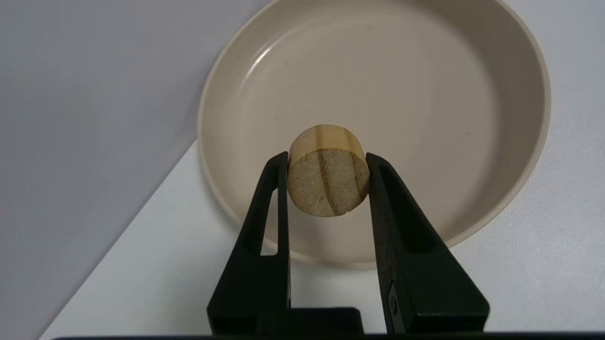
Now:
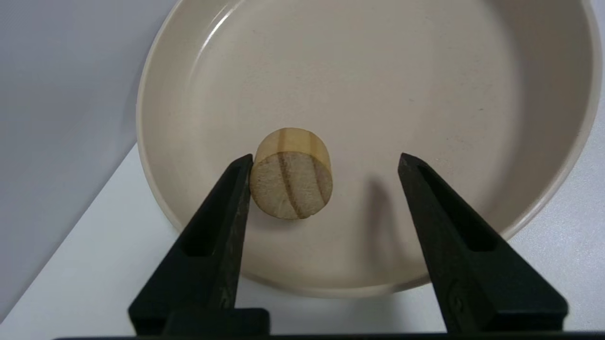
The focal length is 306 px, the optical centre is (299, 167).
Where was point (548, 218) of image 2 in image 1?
[519, 215]
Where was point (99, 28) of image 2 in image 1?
[174, 63]
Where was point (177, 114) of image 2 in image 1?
[226, 129]
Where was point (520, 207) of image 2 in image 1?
[494, 205]
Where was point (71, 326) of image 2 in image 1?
[136, 298]
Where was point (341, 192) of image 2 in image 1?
hidden
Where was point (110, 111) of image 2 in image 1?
[173, 125]
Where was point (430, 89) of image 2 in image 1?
[430, 114]
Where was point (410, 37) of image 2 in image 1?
[415, 73]
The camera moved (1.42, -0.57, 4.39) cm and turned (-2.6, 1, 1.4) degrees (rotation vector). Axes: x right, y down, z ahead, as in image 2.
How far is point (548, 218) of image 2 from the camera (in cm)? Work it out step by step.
In image 1: (519, 215)
Lens distortion: small
With the camera's turn undone = (519, 215) rotated by (2.6, -1, -1.4) degrees = (511, 195)
Shift in x = 511 - 548 = -37 px
Pixels from centre = 511 - 299 = 212 px
Depth = (focal length × move right - pixels from centre × move ahead) / shift = (306 × 1.42 - 212 × 4.39) / (-37) = (434.52 - 930.68) / (-37) = -496.16 / (-37) = 13.4 cm
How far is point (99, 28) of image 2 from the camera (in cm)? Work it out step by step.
In image 1: (174, 63)
Lens distortion: small
With the camera's turn undone = (174, 63) rotated by (2.6, -1, -1.4) degrees = (163, 50)
Shift in x = 163 - 99 = 64 px
Pixels from centre = 163 - 299 = -136 px
Depth = (focal length × move right - pixels from centre × move ahead) / shift = (306 × 1.42 - (-136) × 4.39) / 64 = (434.52 - (-597.04)) / 64 = 1031.56 / 64 = 16.1 cm
